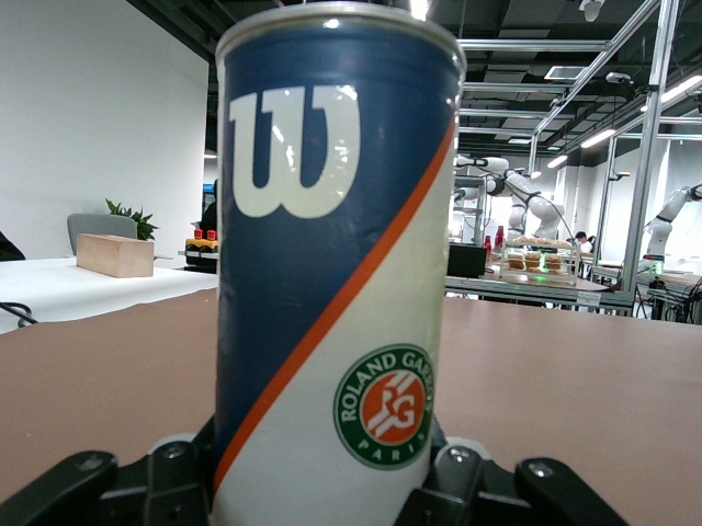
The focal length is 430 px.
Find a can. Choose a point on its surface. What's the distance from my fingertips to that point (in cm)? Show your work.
Where the fingertips would meet: at (327, 428), depth ~ 16.4 cm
Can: at (340, 93), depth ~ 9.2 cm
Ahead = object depth - fingertip depth = 9.2 - 16.4 = -7.2 cm
Right of the fingertips ~ 0.7 cm
Down from the fingertips ~ -10.0 cm
Total distance = sqrt(ahead**2 + right**2 + down**2) = sqrt((-7.2)**2 + 0.7**2 + (-10.0)**2) = 12.3 cm
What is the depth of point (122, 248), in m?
1.065
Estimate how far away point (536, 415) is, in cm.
39.9
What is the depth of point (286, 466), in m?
0.100
